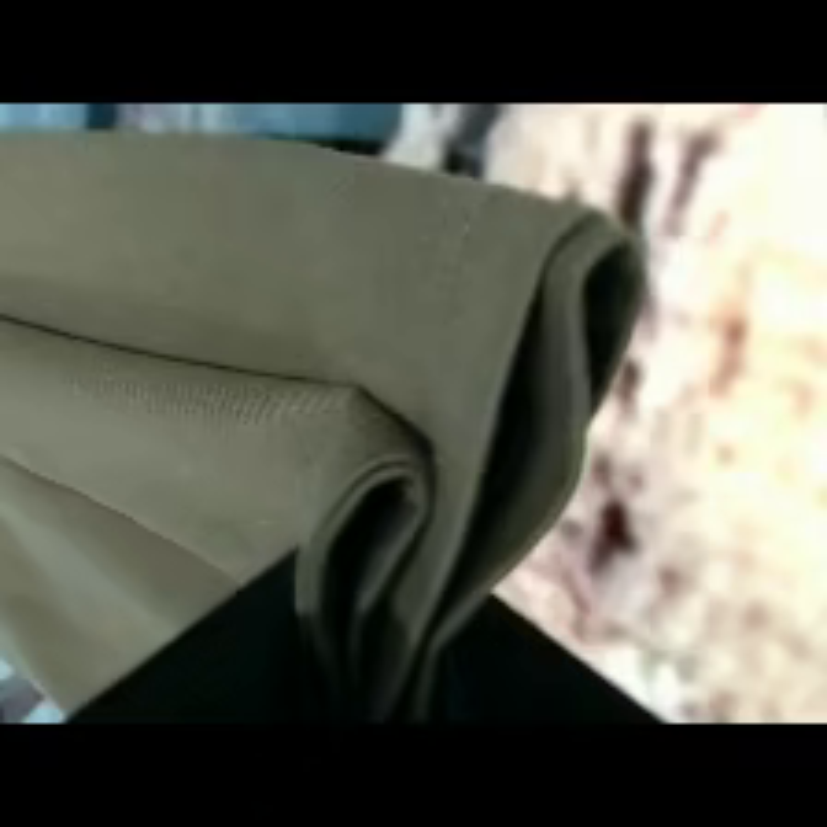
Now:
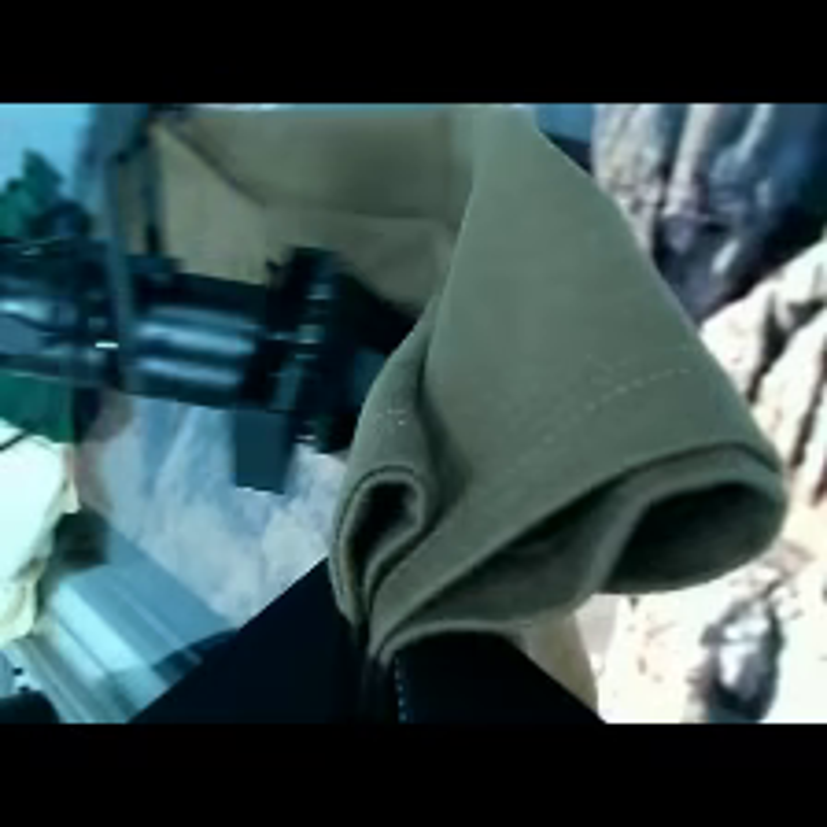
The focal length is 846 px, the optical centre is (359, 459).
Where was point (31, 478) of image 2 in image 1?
out of view
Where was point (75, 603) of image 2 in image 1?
out of view
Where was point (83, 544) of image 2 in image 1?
out of view
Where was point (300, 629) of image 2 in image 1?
on the gripper
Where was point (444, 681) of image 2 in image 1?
on the gripper
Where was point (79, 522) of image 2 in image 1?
out of view
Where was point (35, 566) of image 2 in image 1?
out of view
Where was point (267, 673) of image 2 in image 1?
on the gripper
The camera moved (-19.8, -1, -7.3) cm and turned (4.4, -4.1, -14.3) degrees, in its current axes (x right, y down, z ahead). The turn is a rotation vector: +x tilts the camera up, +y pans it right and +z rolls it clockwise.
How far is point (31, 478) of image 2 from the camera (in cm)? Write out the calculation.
Same point in image 1: out of view, so can't triangulate
Depth ≈ 75.5 cm
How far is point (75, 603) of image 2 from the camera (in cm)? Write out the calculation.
Same point in image 1: out of view, so can't triangulate
Depth ≈ 81.7 cm
